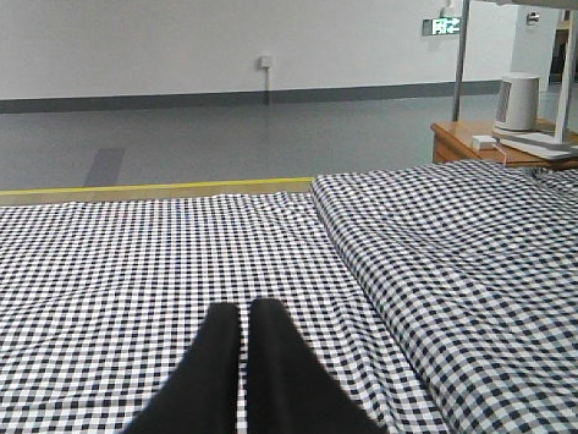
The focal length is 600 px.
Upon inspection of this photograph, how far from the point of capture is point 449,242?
3.678 ft

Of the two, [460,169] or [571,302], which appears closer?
[571,302]

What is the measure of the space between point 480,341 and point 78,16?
430.8 centimetres

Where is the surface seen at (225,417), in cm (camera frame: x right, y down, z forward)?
(-0.8, 2.6, 7.9)

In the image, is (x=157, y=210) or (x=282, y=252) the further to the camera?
(x=157, y=210)

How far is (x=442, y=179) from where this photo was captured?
1368mm

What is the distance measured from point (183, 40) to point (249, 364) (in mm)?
4710

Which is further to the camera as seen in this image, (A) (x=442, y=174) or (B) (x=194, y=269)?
(A) (x=442, y=174)

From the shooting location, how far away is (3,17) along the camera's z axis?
428.9cm

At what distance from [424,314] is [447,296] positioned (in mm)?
54

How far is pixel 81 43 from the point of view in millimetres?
4442

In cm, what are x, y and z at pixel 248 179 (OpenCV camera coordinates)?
(-21.2, -20.0, 318.0)

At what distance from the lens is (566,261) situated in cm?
100.4

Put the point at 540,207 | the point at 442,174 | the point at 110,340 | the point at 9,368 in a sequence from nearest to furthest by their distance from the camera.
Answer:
the point at 9,368
the point at 110,340
the point at 540,207
the point at 442,174

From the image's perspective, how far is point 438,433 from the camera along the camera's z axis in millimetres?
758

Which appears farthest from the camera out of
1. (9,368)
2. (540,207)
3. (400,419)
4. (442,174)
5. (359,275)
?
(442,174)

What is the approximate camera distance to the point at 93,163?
3424mm

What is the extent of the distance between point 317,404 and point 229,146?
372.2 centimetres

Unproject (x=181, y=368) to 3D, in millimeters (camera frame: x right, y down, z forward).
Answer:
(-16, 22, 89)

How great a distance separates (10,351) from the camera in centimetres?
89.7

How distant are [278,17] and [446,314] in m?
4.052

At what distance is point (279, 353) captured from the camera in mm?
95

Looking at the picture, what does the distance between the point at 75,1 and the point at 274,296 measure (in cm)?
399.7
